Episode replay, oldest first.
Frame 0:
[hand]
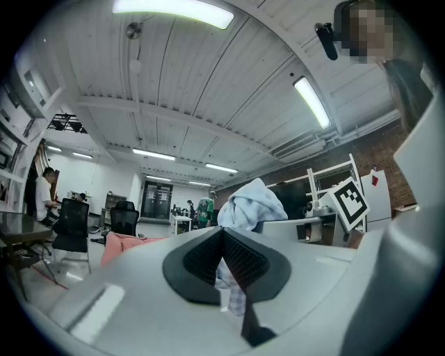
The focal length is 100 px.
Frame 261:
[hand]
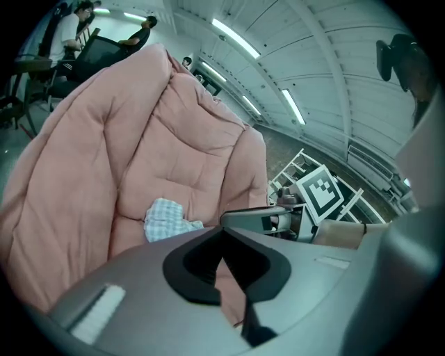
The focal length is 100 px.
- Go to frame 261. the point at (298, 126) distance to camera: 3.29 m
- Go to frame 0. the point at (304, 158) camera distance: 2.88 m
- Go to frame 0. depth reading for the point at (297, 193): 2.02 m
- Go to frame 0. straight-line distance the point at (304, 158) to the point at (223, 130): 2.76 m
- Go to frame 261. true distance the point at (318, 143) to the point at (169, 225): 4.80 m
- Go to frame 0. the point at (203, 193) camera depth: 5.25 m
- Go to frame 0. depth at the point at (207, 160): 3.89 m
